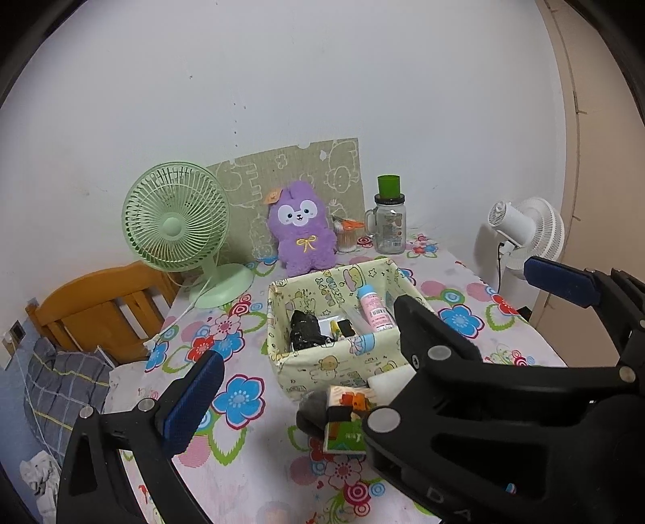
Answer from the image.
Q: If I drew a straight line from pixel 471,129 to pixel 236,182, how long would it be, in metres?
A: About 0.730 metres apart.
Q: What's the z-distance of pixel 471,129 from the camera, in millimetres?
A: Pixel 471,129 sits about 579 millimetres away.
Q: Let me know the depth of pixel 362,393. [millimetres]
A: It's 241 millimetres away.
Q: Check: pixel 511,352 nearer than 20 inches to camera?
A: yep
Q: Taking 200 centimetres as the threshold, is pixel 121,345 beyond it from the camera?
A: nope
